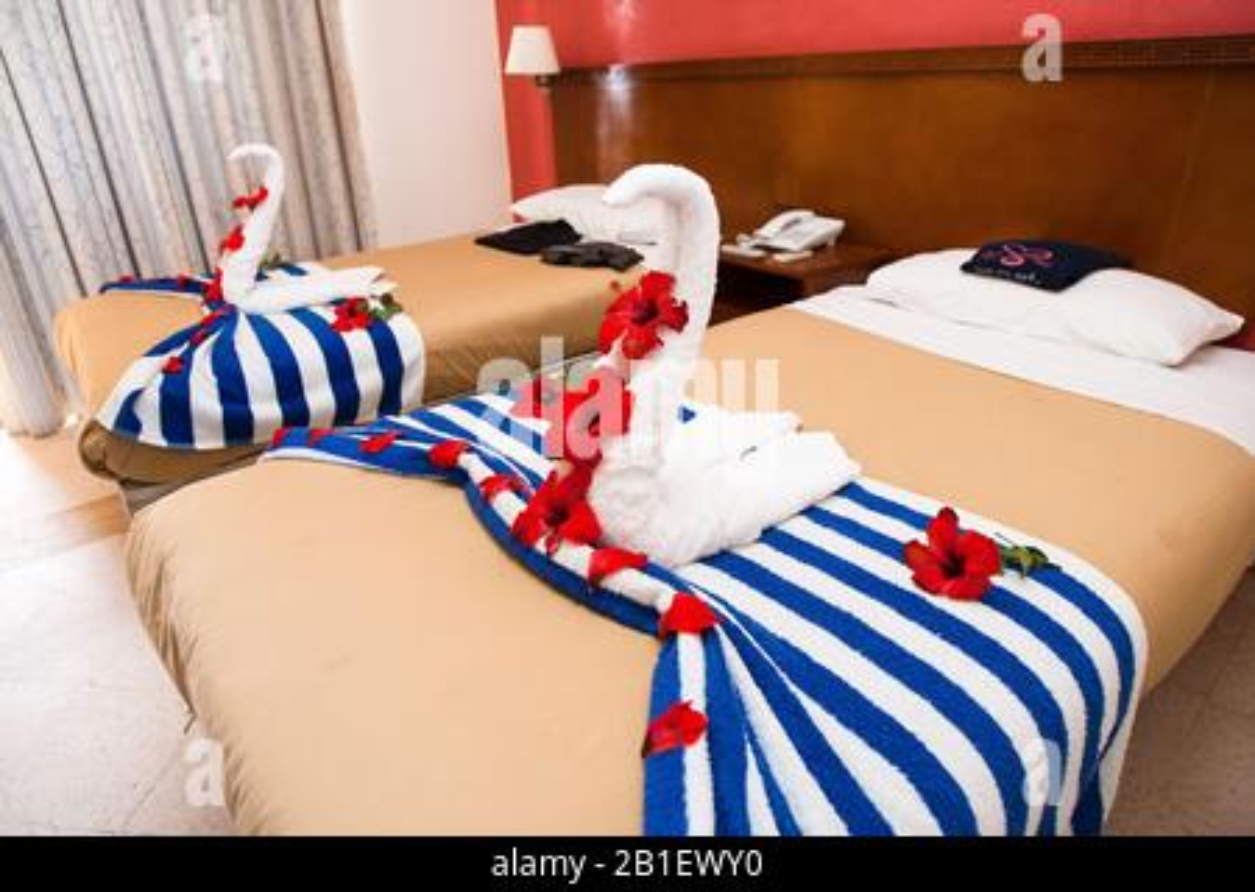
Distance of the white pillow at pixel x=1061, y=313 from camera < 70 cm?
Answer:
No
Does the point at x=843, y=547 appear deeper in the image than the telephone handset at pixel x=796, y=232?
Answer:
No
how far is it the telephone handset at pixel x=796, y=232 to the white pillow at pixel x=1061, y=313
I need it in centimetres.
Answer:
About 70.8 cm
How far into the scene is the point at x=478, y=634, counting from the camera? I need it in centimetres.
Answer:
About 103.0 cm
